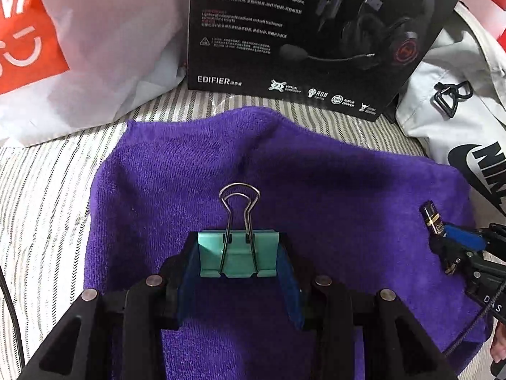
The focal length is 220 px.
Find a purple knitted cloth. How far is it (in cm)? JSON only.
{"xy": [346, 204], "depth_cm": 15.0}
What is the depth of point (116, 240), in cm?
9.8
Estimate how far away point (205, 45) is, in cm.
14.9
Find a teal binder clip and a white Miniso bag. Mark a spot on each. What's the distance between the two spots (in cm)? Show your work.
Teal binder clip: at (236, 254), depth ≈ 10.7 cm
White Miniso bag: at (81, 60), depth ≈ 8.5 cm
Difference in the image plane ≈ 13.3 cm
Depth difference = 10.7 - 8.5 = 2.2 cm
Distance = √(difference in the image plane² + depth difference²) = √(13.3² + 2.2²) = 13.5 cm
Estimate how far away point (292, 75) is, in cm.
17.3
